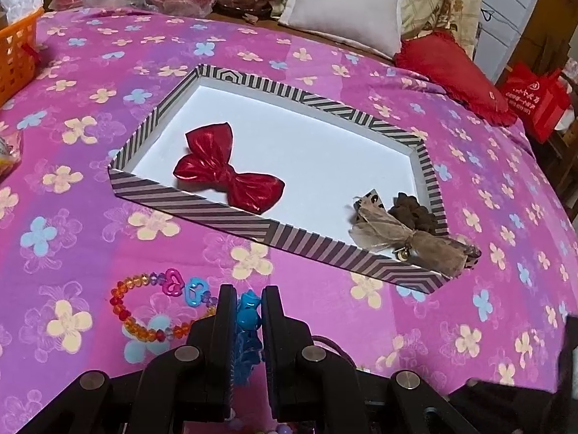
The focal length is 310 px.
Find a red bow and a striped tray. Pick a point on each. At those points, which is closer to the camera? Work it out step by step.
Red bow: at (251, 192), depth ≈ 27.9 cm
Striped tray: at (135, 188), depth ≈ 24.9 cm
Compare the depths: 24.9 < 27.9
Closer to the camera: striped tray
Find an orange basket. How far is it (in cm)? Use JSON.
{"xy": [0, 79], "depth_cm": 30.1}
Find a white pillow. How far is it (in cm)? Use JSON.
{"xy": [337, 1], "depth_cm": 73.8}
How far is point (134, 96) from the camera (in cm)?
37.2
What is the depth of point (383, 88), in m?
0.522
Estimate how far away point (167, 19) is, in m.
0.593
